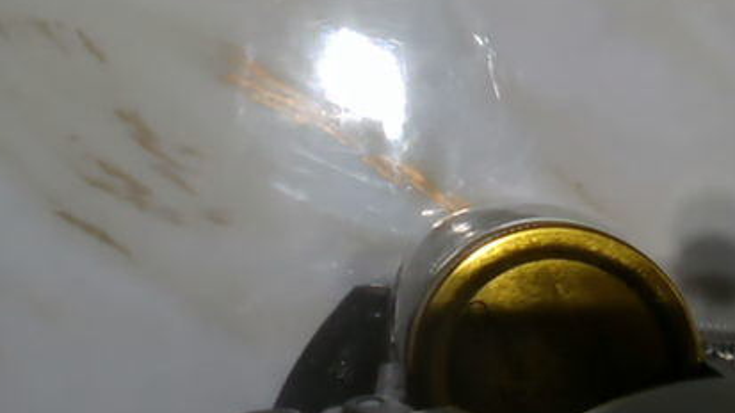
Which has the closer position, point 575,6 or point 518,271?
point 518,271

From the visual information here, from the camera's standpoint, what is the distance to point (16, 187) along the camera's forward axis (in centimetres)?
28.4

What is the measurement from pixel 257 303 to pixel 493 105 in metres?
0.11

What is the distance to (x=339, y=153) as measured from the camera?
28.2 centimetres

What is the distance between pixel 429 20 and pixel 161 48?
9.4 centimetres

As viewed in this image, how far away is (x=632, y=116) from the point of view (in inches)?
11.02

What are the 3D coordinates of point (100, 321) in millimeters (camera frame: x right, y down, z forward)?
(-92, 39, 285)

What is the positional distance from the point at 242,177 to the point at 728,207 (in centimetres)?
17.2

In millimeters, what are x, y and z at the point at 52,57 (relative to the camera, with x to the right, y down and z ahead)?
(-108, -51, 283)

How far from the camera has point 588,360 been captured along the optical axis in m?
0.22

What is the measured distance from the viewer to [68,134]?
0.931ft

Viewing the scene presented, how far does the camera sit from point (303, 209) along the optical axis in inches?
11.14

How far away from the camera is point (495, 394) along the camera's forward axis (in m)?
0.22

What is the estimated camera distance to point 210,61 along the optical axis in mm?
282

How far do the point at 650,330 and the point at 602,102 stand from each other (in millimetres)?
96

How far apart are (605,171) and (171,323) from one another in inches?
6.34

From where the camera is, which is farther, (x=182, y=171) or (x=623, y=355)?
(x=182, y=171)

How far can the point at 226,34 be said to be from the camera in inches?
11.10

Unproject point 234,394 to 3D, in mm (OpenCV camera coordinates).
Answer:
(-46, 65, 285)

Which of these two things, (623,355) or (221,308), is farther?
(221,308)

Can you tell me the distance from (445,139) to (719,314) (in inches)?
4.53
